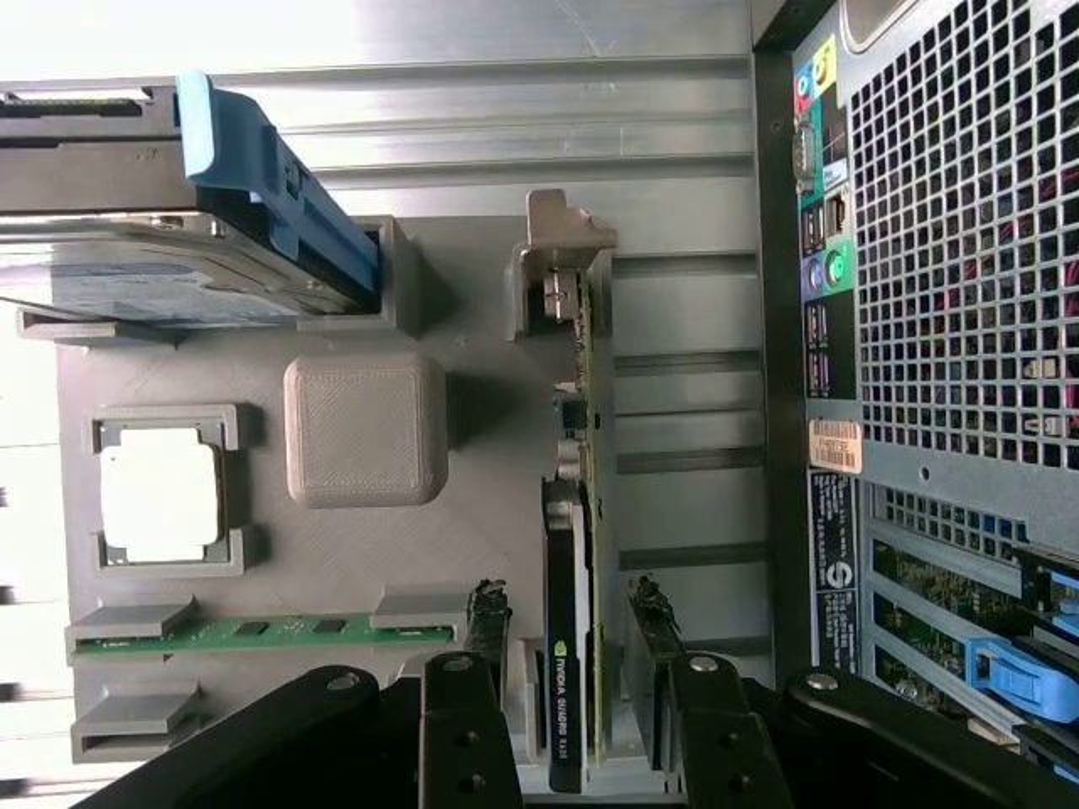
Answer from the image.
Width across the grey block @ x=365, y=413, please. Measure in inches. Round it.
1 in
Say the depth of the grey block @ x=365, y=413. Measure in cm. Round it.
12 cm
